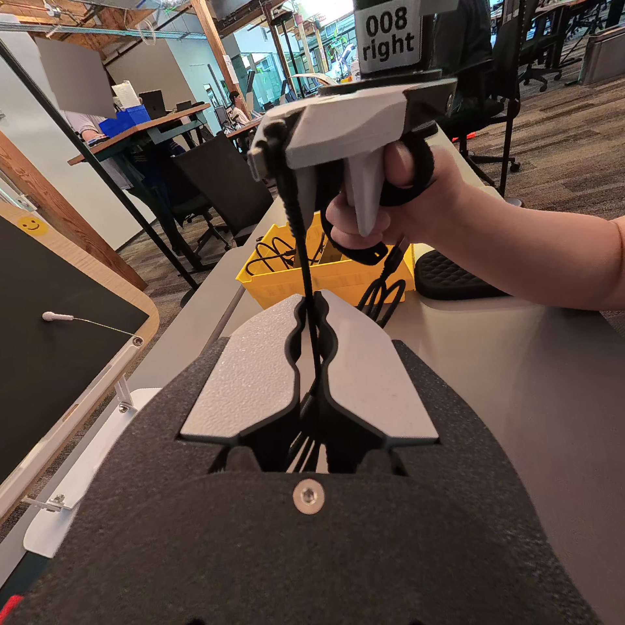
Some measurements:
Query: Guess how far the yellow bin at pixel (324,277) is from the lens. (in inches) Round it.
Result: 17in from the camera.
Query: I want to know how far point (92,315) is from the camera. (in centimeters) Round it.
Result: Estimated at 33cm.
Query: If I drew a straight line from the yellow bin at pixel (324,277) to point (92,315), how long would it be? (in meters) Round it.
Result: Approximately 0.31m.
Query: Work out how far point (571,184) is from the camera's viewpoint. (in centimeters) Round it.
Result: That's 167cm.
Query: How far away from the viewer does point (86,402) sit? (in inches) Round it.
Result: It's roughly 11in from the lens.
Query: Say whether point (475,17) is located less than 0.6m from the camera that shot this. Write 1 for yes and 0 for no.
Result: 0
